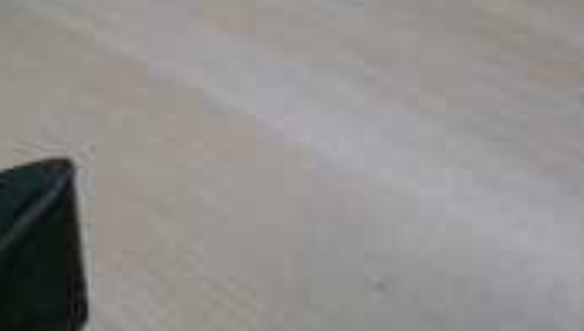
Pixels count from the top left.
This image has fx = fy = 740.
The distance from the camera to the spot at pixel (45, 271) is 0.08 metres.
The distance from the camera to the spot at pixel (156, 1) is 0.19 metres.
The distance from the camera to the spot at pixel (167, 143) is 0.17 metres.
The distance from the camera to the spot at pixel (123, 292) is 0.15 metres.
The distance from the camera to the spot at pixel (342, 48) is 0.16 metres.
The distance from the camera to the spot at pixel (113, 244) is 0.16 metres.
